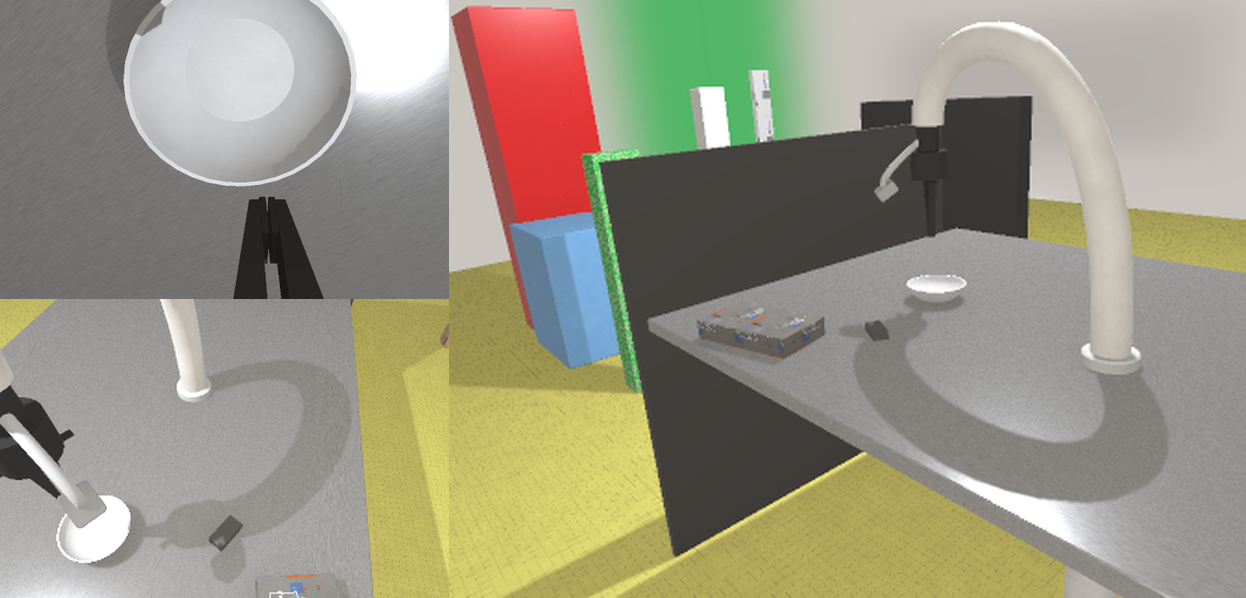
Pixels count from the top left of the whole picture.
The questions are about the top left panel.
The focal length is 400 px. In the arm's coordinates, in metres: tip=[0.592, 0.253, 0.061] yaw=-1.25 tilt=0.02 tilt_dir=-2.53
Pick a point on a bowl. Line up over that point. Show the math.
Bowl: pixel (239, 86)
Going straight down, the gripper lands at: (249, 62)
Offset right in the image ~ -0.006 m
Offset up in the image ~ -0.016 m
Image right, in the arm's axes = (cos(yaw), sin(yaw)) = (cos(-1.25), sin(-1.25)) = (0.315, -0.949)
Image up, in the arm's axes = (-sin(yaw), cos(yaw)) = (0.949, 0.315)
Move = offset right * image right + offset up * image up = -0.006 * (0.315, -0.949) + (-0.016) * (0.949, 0.315) = (-0.017, 0.001) m
Goal = tip + move = (0.592, 0.253) + (-0.017, 0.001) = (0.575, 0.254) m
Length of the move = sqrt((-0.017)**2 + 0.001**2) = 0.017 m
Lined up before the move (within 0.02 m)? 0.017 < 0.02, so yes
